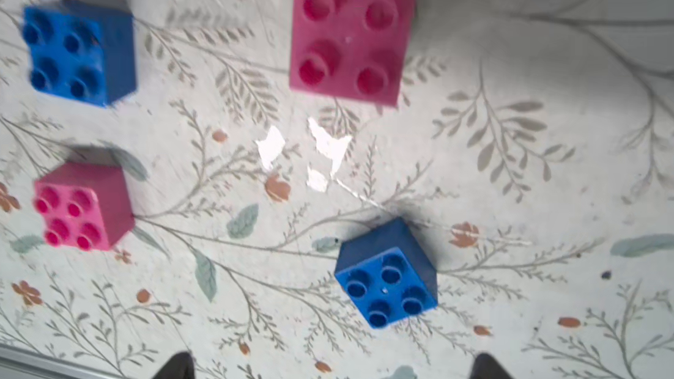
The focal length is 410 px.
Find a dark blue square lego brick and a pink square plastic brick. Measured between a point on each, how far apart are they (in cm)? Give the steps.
Dark blue square lego brick: at (383, 272), depth ≈ 16.3 cm
Pink square plastic brick: at (351, 10), depth ≈ 10.7 cm
Difference across the image ≈ 8.2 cm
Depth difference = 16.3 - 10.7 = 5.6 cm
Total distance = √(difference across the image² + depth difference²) = √(8.2² + 5.6²) = 9.9 cm
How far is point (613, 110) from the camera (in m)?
0.14
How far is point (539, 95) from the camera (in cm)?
14.5
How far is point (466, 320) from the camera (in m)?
0.19
